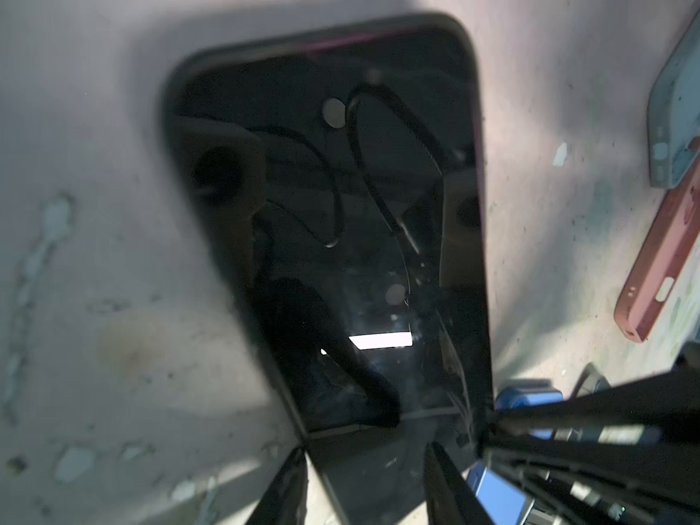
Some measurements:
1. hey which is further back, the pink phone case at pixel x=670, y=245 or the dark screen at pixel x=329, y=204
pink phone case
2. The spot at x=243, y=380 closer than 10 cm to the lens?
Yes
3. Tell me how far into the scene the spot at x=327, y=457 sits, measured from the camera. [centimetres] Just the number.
9.4
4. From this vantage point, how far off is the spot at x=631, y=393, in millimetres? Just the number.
97
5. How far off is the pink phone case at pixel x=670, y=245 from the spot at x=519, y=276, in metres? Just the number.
0.210
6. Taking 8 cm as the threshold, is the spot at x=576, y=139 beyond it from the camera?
Yes
